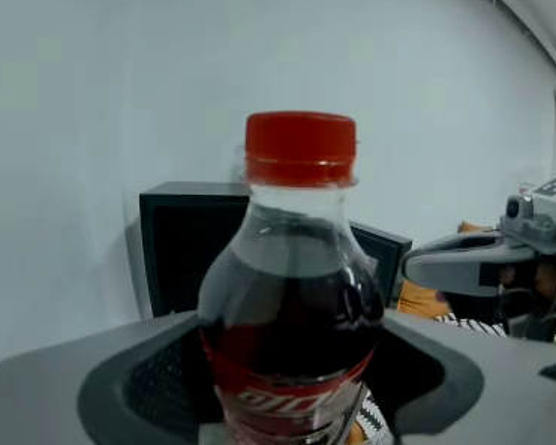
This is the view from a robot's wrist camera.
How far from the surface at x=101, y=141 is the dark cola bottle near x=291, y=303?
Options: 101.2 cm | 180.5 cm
101.2 cm
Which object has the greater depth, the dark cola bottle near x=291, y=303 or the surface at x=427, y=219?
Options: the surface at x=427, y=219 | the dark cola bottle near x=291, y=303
the surface at x=427, y=219
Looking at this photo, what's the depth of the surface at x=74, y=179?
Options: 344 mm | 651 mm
651 mm
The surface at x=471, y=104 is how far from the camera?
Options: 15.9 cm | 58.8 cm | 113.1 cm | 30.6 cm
113.1 cm
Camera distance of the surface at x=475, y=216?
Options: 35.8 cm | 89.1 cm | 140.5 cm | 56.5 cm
140.5 cm
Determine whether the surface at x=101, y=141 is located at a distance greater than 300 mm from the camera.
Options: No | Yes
Yes
